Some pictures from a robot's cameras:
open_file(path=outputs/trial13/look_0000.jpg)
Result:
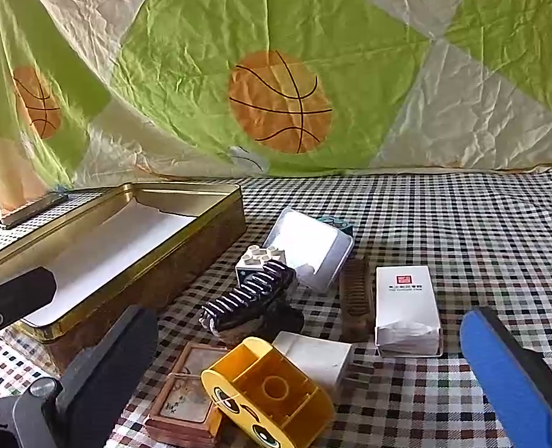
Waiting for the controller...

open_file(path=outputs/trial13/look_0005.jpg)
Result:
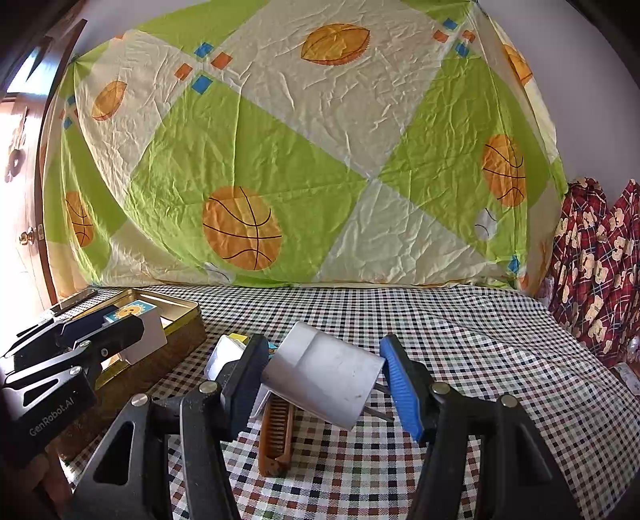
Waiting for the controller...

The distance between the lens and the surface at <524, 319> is 12.6 inches.
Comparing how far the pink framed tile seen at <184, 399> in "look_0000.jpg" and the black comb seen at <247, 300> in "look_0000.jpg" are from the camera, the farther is the black comb.
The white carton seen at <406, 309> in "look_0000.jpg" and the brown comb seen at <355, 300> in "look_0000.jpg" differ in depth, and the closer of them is the white carton.
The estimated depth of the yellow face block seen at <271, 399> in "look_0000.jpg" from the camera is 6.1 inches.
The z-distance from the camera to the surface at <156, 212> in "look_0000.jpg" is 19.3 inches.
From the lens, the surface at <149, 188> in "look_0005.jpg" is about 15.4 inches away.
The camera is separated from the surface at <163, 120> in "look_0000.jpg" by 23.2 inches.
